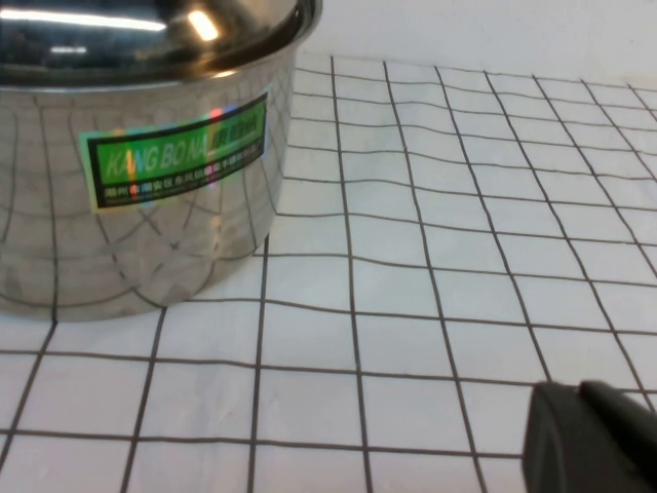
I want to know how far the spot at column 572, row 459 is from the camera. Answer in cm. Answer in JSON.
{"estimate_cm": 9.0}
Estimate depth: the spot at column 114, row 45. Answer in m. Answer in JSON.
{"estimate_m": 0.204}
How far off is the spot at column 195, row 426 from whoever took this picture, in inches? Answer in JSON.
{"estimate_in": 10.3}
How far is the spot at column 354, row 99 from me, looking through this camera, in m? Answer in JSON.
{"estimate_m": 0.498}
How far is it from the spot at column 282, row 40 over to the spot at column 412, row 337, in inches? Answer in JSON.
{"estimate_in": 6.2}
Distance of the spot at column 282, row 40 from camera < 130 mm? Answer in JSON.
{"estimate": false}
